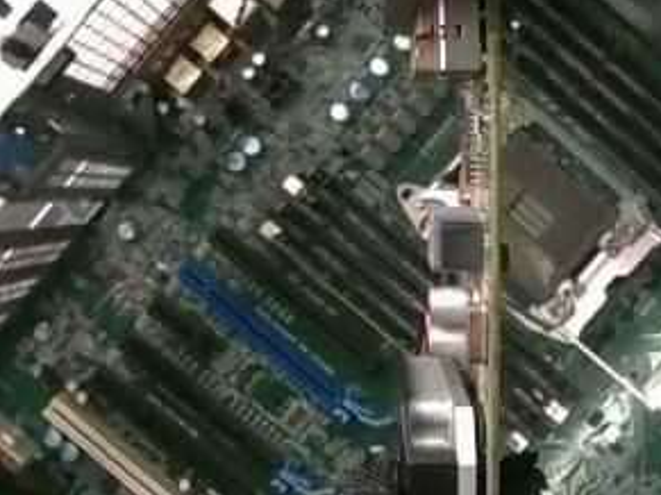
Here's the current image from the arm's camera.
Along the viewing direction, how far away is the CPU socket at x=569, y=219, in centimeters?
Somewhere near 38.8 centimeters.
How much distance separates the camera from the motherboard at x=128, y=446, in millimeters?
That's 406 millimeters.
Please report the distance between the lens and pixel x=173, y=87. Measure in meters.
The camera is 0.384 meters from pixel x=173, y=87.
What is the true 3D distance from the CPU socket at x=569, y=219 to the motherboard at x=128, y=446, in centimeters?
About 21.9 centimeters.
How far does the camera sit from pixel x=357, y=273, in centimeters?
About 39.2 centimeters from the camera.
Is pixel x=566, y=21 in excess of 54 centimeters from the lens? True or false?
False
